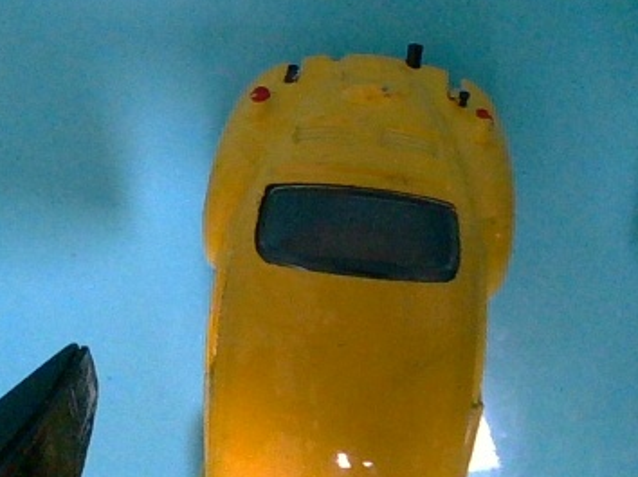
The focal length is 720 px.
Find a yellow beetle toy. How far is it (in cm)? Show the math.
Position in the image: (346, 350)
Edge pixels: (210, 327), (485, 343)
Apparent span = √((485 − 210)² + (343 − 327)²) = 275 px
Real span ≈ 3.4 cm
Distance = focal length × real span / apparent span = 720 × 3.4 / 275 = 8.9 cm
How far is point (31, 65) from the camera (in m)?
0.12
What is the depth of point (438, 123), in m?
0.10
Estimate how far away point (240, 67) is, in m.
0.12
